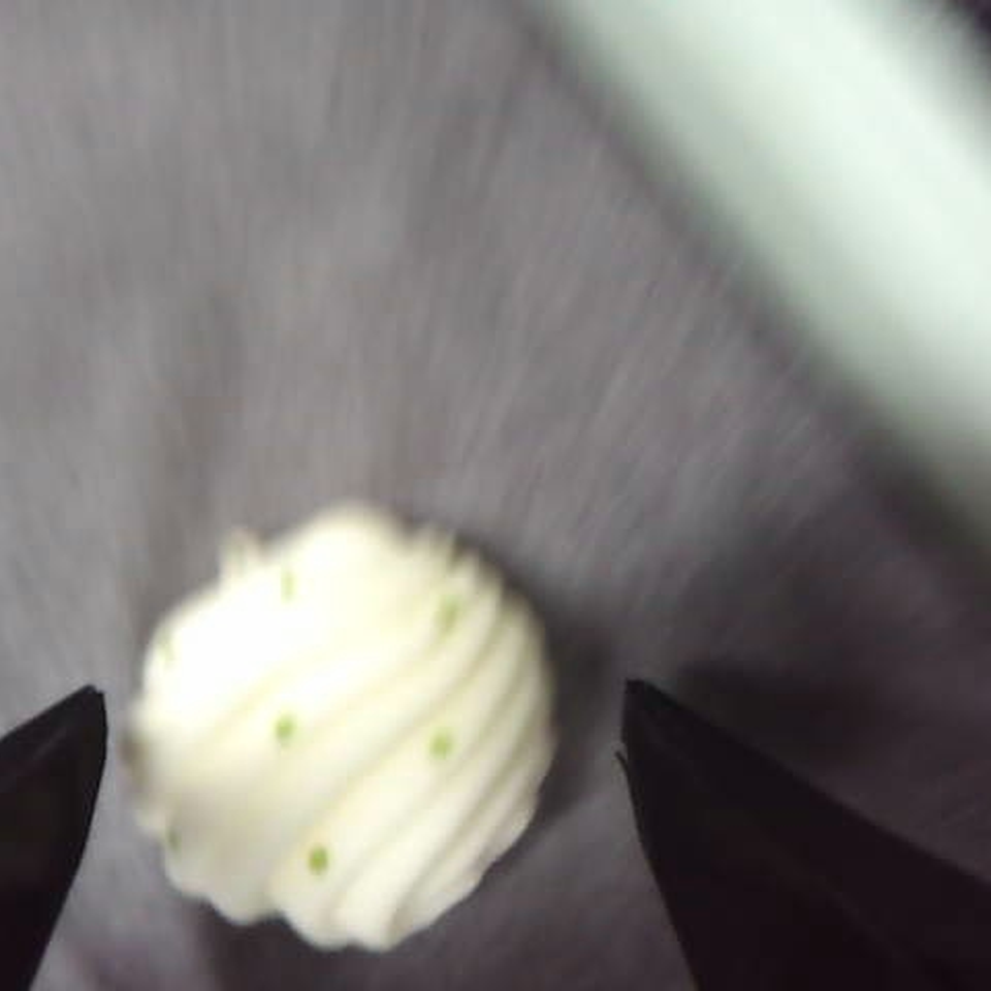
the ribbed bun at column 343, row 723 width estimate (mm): 53
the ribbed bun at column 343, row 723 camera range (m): 0.11
